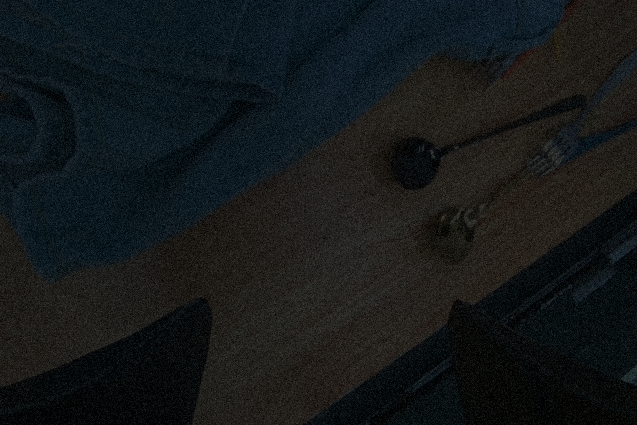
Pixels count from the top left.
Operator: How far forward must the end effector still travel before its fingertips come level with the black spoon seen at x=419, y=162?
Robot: 185 mm
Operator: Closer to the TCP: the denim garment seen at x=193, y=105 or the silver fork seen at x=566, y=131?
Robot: the denim garment
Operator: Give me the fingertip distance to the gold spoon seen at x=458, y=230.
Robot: 227 mm
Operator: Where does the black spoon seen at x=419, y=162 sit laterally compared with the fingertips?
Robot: right 63 mm
